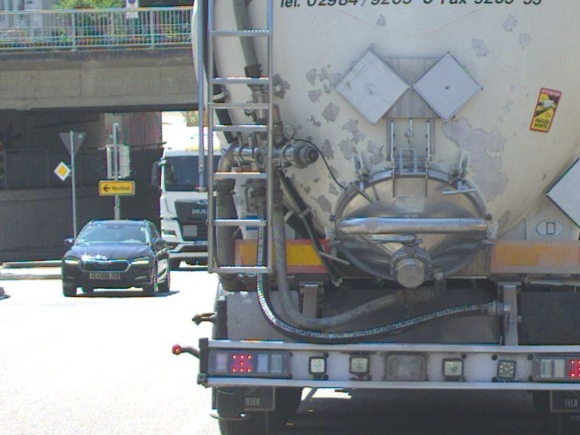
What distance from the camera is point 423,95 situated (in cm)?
1402

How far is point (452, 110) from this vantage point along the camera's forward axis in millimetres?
13989

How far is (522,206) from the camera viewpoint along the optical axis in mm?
14384

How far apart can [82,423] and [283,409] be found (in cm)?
304

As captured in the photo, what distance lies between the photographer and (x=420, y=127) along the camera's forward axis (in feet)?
46.1

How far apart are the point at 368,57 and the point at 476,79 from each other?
612 mm

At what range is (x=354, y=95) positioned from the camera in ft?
46.4

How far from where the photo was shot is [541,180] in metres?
14.4

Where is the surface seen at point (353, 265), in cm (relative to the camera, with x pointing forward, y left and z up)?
(1453, -36, -27)

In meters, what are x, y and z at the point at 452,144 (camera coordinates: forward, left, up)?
(14.01, -0.88, 0.39)

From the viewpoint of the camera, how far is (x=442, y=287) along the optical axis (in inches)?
554

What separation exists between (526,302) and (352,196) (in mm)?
1222

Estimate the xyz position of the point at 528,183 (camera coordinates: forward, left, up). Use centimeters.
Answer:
(1430, -132, 19)

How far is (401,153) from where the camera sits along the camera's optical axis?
14.0 metres

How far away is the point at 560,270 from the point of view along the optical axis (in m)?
14.7

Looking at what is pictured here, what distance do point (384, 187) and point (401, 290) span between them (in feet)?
9.13
